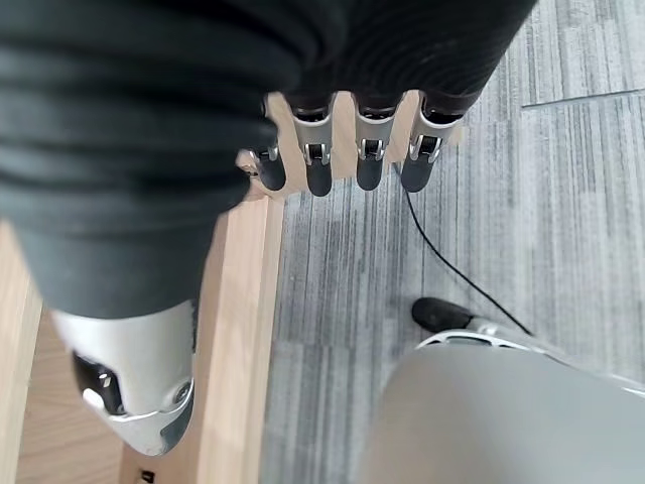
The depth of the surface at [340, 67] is 6.6 cm.
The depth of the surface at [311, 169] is 19.8 cm.
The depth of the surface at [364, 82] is 7.6 cm.
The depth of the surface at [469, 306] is 59.9 cm.
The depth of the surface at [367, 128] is 15.0 cm.
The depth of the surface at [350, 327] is 68.3 cm.
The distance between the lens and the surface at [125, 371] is 6.2 cm.
